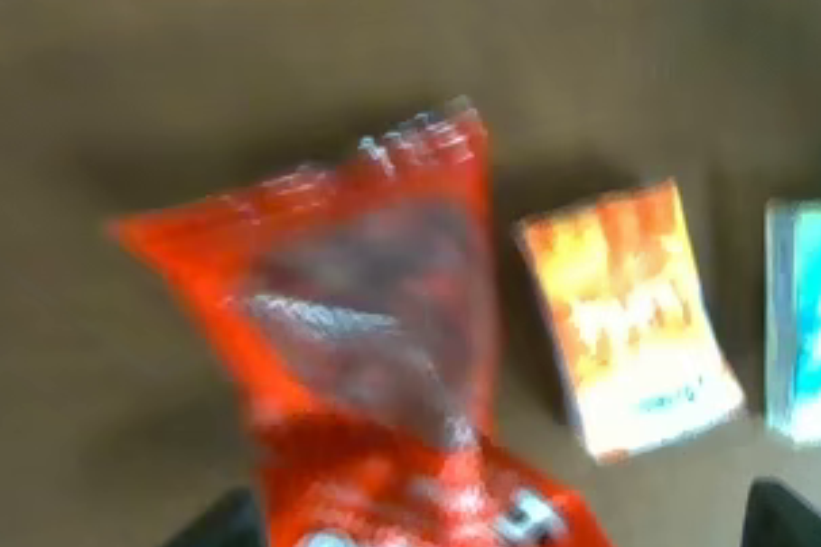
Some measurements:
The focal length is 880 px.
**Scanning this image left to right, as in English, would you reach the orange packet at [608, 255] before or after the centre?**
after

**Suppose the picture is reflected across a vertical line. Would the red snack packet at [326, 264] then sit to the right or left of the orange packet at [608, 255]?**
right

